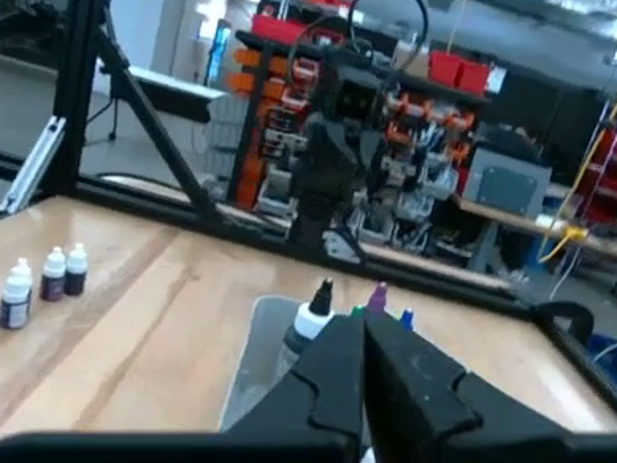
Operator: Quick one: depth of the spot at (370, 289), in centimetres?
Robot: 70.8 cm
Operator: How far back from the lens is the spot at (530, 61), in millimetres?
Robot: 4419 mm
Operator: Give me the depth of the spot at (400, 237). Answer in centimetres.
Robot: 234.1 cm
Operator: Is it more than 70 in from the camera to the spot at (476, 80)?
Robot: yes
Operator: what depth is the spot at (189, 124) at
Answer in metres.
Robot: 3.171 m
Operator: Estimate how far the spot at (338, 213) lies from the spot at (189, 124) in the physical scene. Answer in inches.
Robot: 103.5 in
